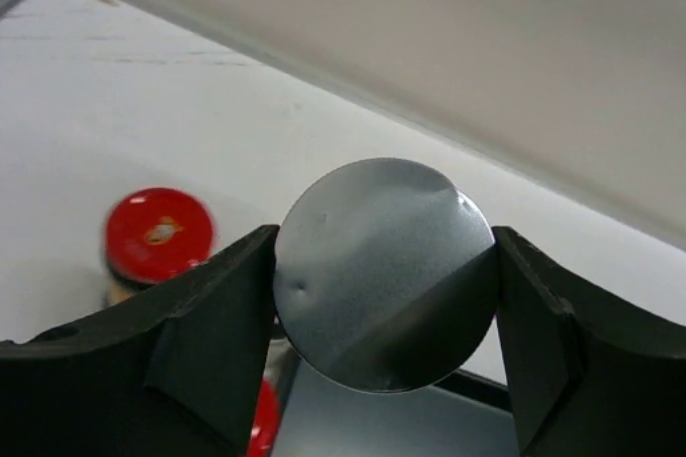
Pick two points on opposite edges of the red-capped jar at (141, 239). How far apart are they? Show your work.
True span ≈ 6.5 cm
Endpoints: (105, 256), (207, 210)
Span in the image = √((207 − 105)² + (256 − 210)²) = 112 px
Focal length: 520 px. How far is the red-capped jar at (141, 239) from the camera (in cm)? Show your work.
Depth = focal length × true span / span in the image = 520 × 6.5 / 112 = 30.2 cm
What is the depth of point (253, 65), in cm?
62.5
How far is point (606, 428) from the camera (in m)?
0.067
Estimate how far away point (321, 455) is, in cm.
41.5
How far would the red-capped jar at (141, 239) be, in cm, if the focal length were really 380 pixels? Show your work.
Depth = focal length × true span / span in the image = 380 × 6.5 / 112 = 22.1 cm
